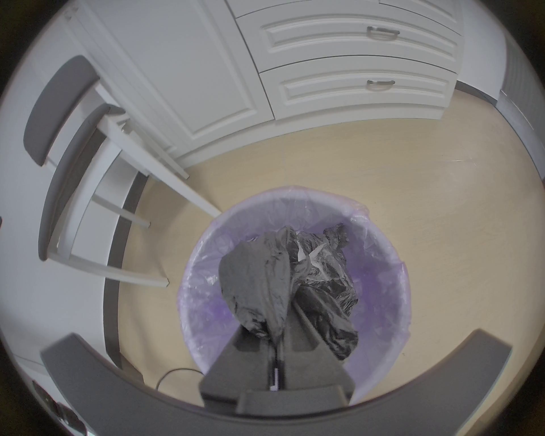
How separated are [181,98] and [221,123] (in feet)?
0.576

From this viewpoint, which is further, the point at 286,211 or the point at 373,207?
the point at 373,207

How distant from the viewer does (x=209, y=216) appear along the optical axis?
507 mm

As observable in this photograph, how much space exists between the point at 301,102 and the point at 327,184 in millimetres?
307

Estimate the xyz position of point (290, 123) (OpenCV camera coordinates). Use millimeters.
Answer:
(70, -372, 518)

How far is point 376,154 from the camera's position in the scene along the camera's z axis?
1.317 ft

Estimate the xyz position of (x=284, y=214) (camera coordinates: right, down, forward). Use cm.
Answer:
(1.3, -0.5, 16.2)

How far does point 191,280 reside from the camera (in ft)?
0.504

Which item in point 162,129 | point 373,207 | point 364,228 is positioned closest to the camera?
point 364,228

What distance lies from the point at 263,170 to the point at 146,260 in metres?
0.660

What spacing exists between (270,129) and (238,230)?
20.62 inches

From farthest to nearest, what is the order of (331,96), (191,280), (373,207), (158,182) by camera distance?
(158,182) → (331,96) → (373,207) → (191,280)

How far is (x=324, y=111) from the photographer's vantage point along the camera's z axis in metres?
0.462

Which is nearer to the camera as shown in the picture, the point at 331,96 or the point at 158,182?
the point at 331,96

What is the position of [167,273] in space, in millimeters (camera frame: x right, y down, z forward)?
(-399, 210, 469)

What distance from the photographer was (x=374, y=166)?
0.388m

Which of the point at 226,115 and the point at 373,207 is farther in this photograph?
the point at 226,115

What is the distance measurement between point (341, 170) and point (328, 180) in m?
0.056

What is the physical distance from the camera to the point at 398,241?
0.293m

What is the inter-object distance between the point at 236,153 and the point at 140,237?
2.223 feet

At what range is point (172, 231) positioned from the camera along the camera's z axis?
54.8 cm

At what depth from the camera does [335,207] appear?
0.442 feet

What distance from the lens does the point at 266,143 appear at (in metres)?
0.576
